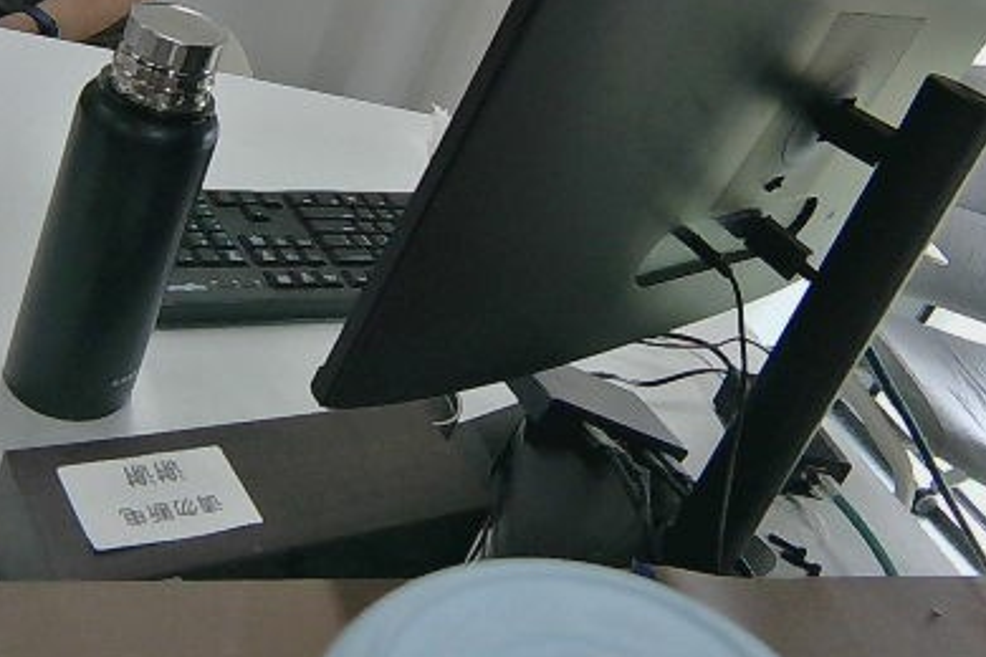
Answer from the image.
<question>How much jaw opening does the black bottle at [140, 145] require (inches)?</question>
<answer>2.6 in or so.</answer>
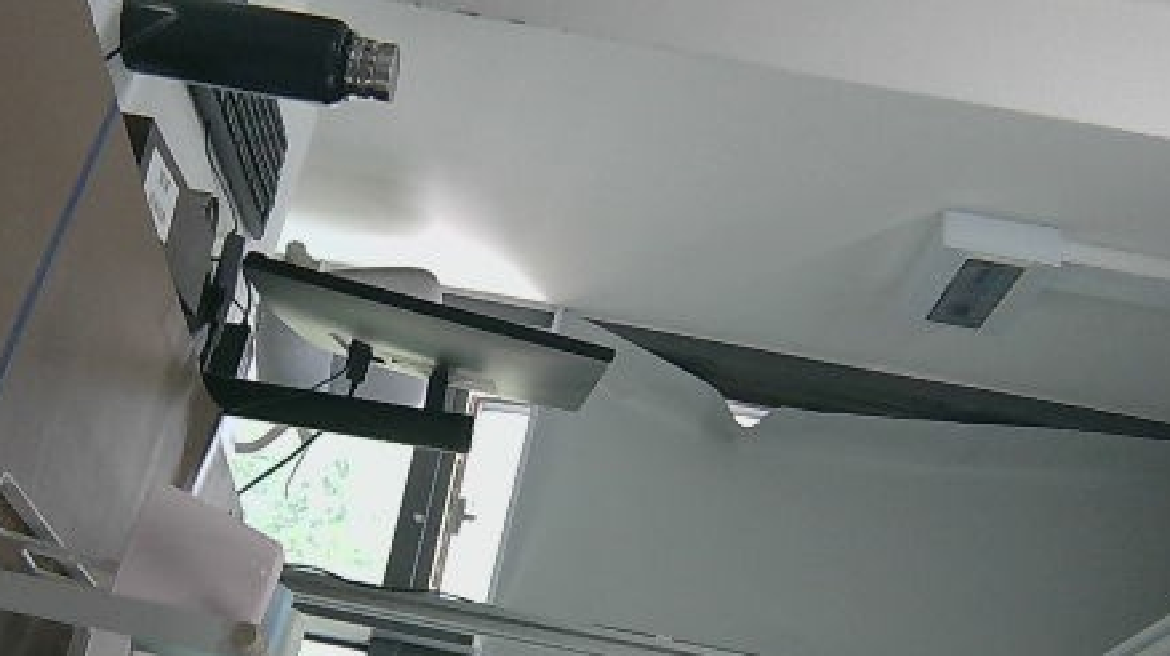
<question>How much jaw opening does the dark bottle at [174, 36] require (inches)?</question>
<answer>2.6 in or so.</answer>
